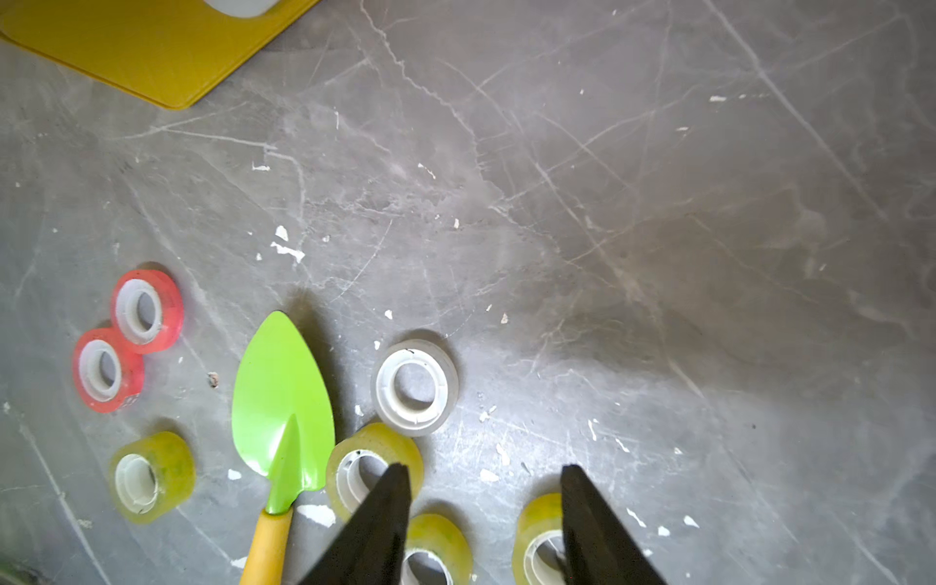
**Question:** Should the gripper go up or down in the frame to approach the yellow roll at pixel column 151, row 482?
a) up
b) down
**Answer:** b

**Question:** which is farther from the gripper fingertips, the bright green plastic trowel or the smaller stored roll at pixel column 147, row 293?
a) the bright green plastic trowel
b) the smaller stored roll
**Answer:** b

**Question:** To sit in the horizontal centre of the image, should the yellow roll at pixel column 151, row 482 move right or left?
a) left
b) right
**Answer:** b

